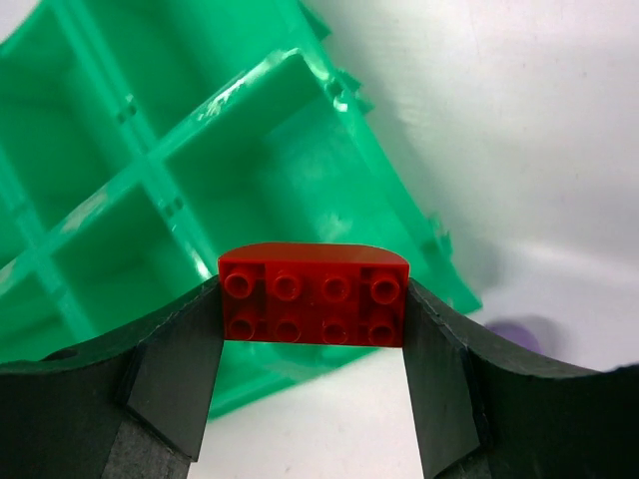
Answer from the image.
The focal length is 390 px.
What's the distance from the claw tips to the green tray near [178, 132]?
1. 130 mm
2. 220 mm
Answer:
1. 130 mm
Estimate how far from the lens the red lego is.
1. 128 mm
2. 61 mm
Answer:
1. 128 mm
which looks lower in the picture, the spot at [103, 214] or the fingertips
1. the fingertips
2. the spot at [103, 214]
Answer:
1. the fingertips
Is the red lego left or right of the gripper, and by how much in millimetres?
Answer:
left 7 mm
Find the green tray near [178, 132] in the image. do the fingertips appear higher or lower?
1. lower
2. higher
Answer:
1. lower
